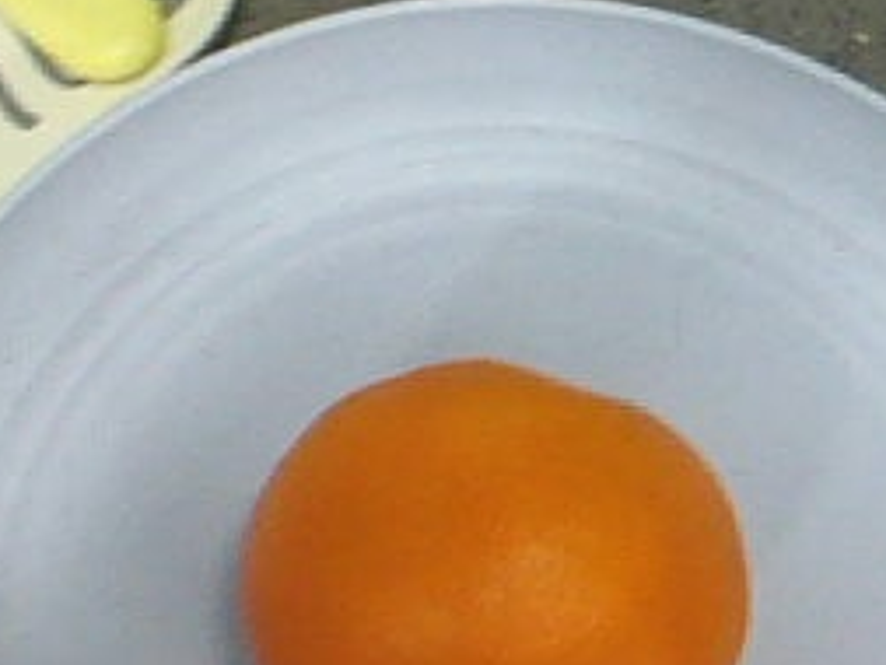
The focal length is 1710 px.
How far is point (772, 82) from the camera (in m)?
0.309
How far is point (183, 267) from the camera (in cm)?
30.7
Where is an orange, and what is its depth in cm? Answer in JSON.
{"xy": [499, 593], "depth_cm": 22.1}
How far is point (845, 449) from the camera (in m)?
0.306
